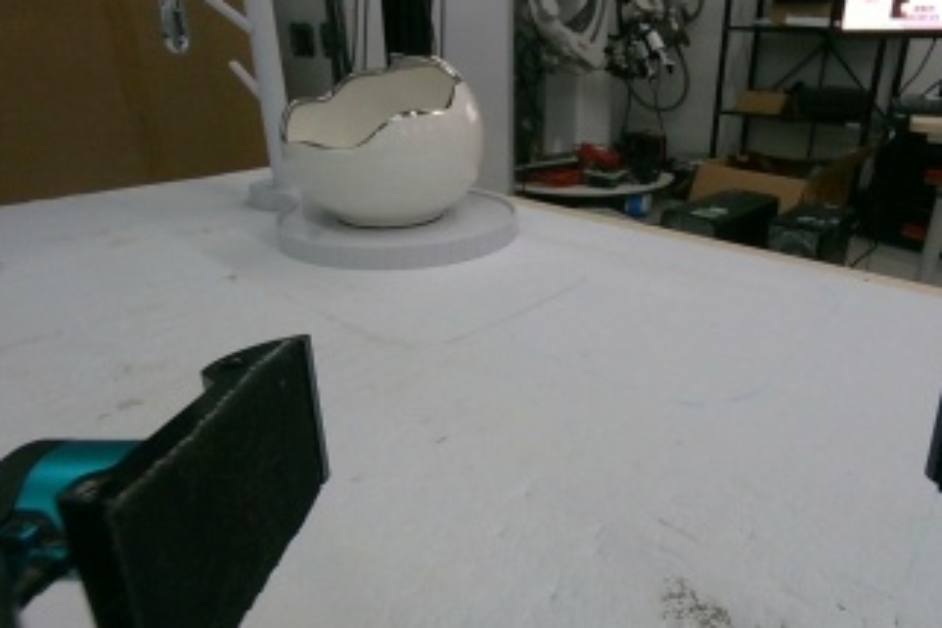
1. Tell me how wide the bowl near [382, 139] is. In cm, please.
I'd put it at 12 cm.
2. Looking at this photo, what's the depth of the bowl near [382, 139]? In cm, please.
The camera is 38 cm from the bowl near [382, 139].
